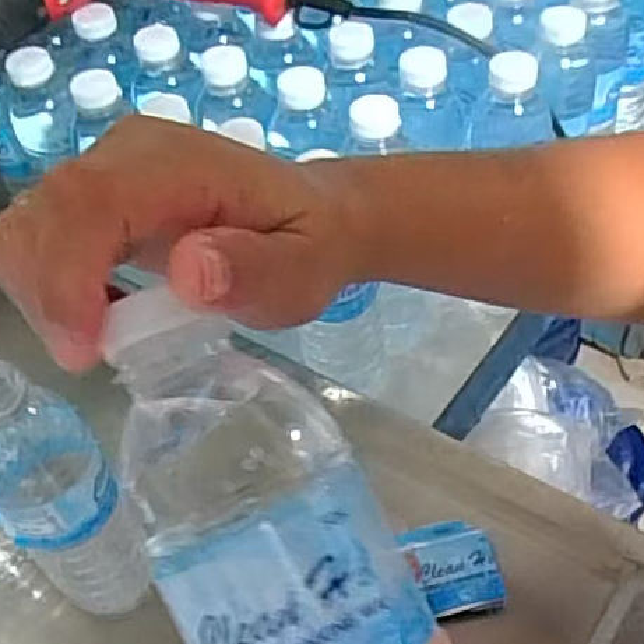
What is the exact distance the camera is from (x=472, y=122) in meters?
0.63

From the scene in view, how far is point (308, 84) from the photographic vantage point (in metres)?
0.58

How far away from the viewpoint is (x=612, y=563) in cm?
50.3

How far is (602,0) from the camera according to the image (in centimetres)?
64.5

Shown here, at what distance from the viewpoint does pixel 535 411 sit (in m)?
0.95

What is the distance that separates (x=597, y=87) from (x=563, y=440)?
0.42m

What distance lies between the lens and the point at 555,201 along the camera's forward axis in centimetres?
33.6

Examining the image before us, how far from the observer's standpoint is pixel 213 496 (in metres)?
0.20

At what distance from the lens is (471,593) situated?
1.619 ft

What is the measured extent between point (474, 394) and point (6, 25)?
1.423 feet

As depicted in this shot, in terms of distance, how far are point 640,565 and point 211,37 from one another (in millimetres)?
511

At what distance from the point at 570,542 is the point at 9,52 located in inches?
20.57

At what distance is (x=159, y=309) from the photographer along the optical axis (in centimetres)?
21.1

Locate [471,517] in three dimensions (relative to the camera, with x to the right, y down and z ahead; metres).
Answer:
(0.098, 0.128, 0.536)

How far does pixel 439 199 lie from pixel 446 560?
280mm

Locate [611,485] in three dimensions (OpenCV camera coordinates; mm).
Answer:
(363, 206, 1029)

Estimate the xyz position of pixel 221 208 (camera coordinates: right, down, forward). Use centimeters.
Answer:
(-2.5, -2.7, 22.2)
